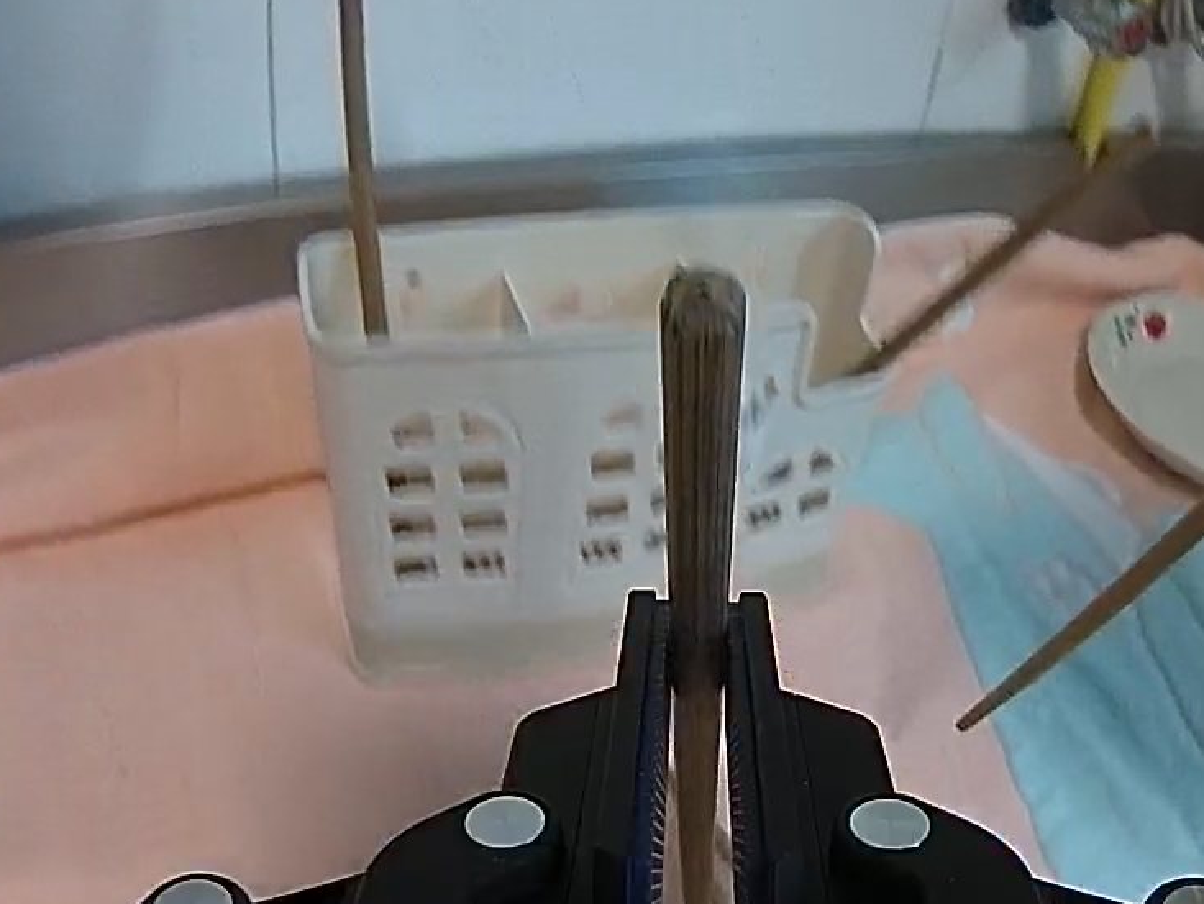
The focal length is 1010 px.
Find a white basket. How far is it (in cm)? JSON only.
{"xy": [492, 437], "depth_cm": 28.6}
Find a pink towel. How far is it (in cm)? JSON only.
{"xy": [110, 688], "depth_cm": 29.8}
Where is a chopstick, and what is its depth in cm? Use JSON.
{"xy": [1131, 148], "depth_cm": 57.1}
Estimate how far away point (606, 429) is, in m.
0.30
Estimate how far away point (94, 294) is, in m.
0.34
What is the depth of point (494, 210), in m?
0.41
